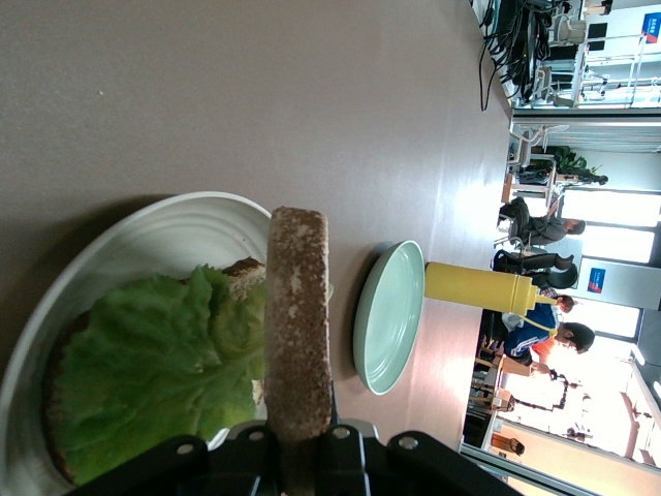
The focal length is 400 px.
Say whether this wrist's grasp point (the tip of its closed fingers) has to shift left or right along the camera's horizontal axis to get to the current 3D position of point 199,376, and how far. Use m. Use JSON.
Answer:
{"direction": "left", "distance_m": 0.061}

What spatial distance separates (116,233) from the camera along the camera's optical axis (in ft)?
0.590

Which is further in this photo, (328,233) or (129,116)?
(328,233)

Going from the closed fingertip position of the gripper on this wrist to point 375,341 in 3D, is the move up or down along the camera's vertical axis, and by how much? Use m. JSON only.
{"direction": "down", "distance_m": 0.054}

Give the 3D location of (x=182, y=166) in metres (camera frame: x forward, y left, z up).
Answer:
(0.227, 0.086, 0.049)

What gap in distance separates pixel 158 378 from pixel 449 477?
0.501 feet

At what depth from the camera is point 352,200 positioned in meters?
0.417

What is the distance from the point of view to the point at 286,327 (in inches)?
4.68

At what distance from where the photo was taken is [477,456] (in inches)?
51.81

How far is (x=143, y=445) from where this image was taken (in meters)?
0.188

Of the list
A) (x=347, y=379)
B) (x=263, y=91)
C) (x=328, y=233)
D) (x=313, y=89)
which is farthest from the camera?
(x=347, y=379)

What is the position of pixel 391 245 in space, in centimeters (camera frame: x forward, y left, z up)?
(53.7, -7.8, 0.9)

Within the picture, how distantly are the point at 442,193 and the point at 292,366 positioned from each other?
25.84 inches

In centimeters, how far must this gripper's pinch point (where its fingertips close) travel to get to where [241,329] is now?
8.9

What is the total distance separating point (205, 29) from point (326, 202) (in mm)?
180

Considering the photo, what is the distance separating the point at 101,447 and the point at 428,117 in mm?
557

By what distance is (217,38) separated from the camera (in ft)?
0.770

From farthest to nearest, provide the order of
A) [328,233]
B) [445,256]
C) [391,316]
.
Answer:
1. [445,256]
2. [391,316]
3. [328,233]

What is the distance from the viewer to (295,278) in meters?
0.124

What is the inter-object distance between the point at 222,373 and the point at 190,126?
0.142m

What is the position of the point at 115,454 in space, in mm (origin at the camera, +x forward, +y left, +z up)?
(179, 99, -91)

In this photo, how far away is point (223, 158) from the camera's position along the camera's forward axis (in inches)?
10.00

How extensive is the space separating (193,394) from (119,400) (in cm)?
3.9

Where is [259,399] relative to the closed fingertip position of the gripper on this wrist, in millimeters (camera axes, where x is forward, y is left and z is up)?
(125, 43, -44)

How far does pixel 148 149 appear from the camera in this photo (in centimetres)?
20.7

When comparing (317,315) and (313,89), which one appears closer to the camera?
(317,315)

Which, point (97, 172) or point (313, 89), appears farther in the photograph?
point (313, 89)
